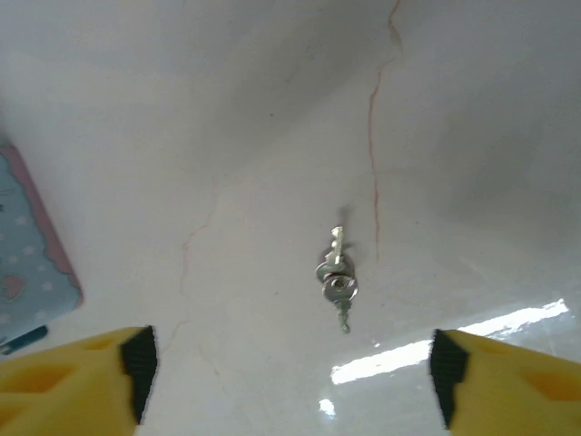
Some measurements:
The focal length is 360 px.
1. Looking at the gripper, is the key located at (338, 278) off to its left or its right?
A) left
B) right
B
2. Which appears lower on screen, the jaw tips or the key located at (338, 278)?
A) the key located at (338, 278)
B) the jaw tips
B
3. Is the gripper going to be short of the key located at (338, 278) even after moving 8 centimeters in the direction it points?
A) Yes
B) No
B
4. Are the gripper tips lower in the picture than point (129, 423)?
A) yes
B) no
B
